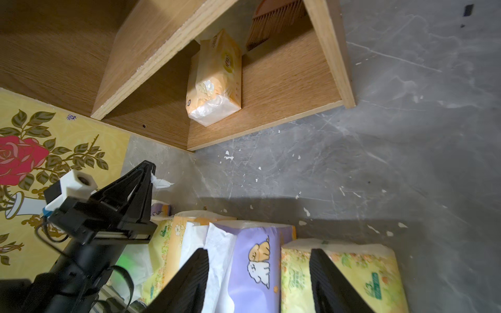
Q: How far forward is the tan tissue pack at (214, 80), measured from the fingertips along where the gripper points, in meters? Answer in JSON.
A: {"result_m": 0.219}
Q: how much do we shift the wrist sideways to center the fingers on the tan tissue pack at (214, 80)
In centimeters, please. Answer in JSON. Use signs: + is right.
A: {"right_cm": -6.4}
